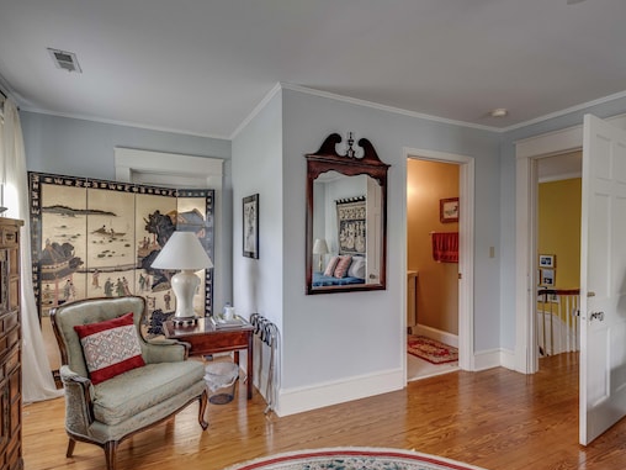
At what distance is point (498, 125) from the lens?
3.75m

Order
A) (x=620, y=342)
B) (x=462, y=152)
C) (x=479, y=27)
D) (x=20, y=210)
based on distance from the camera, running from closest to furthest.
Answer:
(x=479, y=27) → (x=620, y=342) → (x=20, y=210) → (x=462, y=152)

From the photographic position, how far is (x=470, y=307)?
12.1 feet

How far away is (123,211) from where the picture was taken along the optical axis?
3767 mm

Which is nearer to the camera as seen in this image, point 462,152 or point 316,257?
point 316,257

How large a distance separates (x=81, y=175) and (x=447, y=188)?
161 inches

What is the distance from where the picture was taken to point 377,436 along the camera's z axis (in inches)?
97.8

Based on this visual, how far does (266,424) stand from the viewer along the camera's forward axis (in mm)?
2686

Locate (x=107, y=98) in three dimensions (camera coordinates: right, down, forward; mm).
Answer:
(-1713, -1145, 3233)

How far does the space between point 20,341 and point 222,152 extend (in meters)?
2.83

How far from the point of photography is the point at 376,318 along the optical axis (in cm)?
319

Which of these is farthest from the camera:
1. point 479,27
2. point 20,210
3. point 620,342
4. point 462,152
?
point 462,152

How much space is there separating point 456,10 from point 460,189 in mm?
2193

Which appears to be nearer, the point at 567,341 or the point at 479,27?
the point at 479,27

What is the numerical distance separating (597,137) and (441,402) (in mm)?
2250

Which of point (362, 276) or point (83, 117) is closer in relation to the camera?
point (362, 276)

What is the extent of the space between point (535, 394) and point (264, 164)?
3095mm

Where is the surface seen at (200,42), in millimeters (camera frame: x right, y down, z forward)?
(-673, -1155, 2300)

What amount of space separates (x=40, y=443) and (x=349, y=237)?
8.46 ft

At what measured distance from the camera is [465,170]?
3.78 metres

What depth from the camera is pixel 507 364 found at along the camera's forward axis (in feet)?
12.4

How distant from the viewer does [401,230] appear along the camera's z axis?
10.9 feet

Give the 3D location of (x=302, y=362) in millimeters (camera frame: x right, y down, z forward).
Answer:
(-76, 998, 2896)
